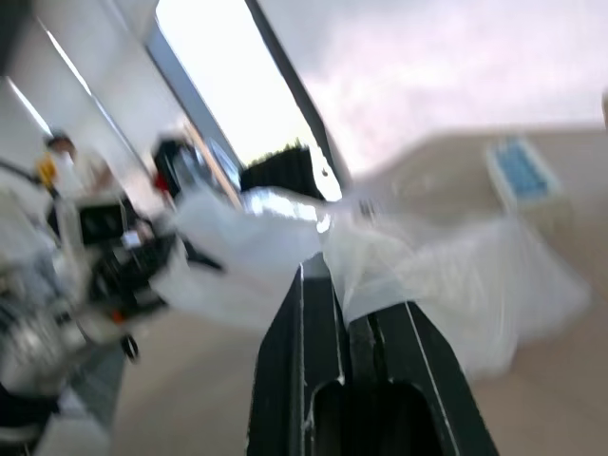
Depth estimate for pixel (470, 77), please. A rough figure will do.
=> Around 80 cm
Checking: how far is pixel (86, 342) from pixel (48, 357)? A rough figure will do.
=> Around 5 cm
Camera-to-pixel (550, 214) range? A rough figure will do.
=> Around 35 cm
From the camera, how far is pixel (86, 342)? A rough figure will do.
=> Around 34 cm
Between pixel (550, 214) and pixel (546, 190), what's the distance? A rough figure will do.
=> Around 3 cm
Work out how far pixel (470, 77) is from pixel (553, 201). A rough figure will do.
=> Around 55 cm
